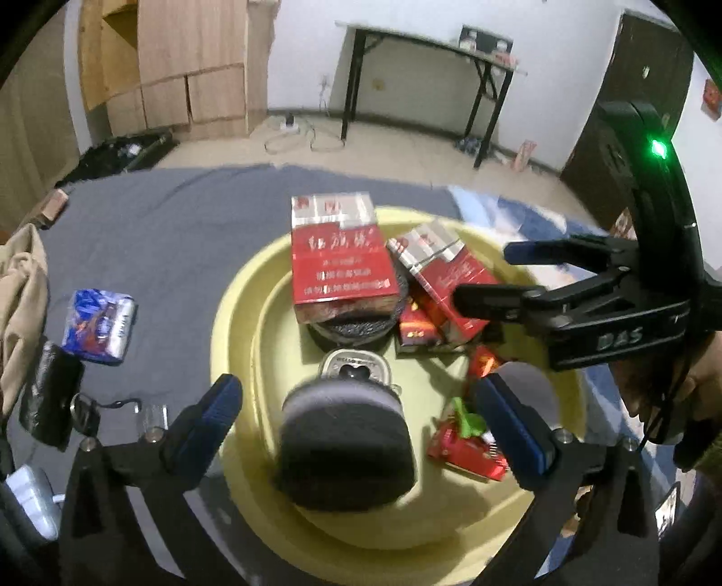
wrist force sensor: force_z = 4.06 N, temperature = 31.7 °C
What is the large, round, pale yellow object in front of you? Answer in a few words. A plastic basin.
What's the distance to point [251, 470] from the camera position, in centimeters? 12 cm.
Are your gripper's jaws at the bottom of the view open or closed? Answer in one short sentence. My gripper's jaws are open.
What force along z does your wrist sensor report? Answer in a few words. 4.06 N
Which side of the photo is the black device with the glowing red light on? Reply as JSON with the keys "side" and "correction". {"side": "right", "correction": "The glowing light on the black device is green, not red."}
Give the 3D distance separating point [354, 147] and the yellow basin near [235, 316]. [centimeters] 145 cm.
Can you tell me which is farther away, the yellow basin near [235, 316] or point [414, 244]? Point [414, 244].
